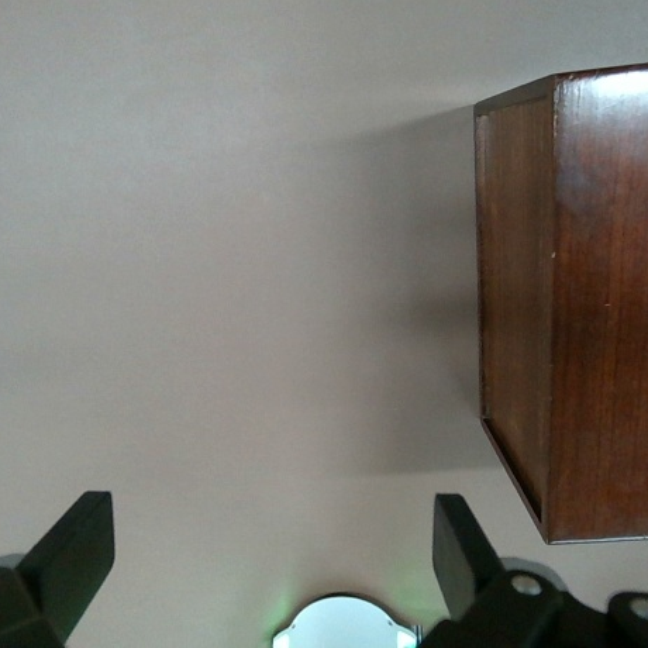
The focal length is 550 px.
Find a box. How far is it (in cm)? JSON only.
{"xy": [627, 296], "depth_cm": 36.9}
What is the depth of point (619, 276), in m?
0.37
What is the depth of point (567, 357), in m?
0.38
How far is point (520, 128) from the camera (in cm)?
41.2
